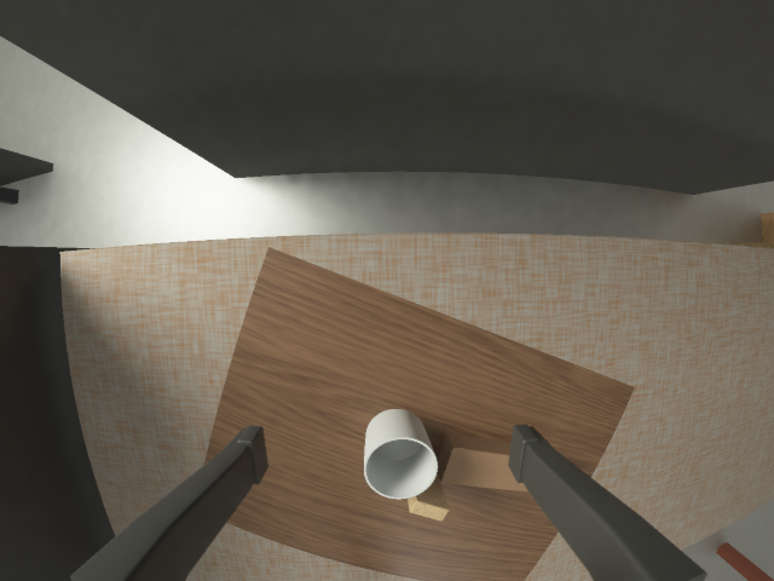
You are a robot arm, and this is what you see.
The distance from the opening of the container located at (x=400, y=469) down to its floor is 8.0 cm.
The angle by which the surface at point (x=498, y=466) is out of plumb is 90°.
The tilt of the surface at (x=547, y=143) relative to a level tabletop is 90°.
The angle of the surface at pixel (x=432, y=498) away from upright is 0°.
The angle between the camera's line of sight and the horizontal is 85°.
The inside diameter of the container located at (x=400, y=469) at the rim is 7.1 cm.
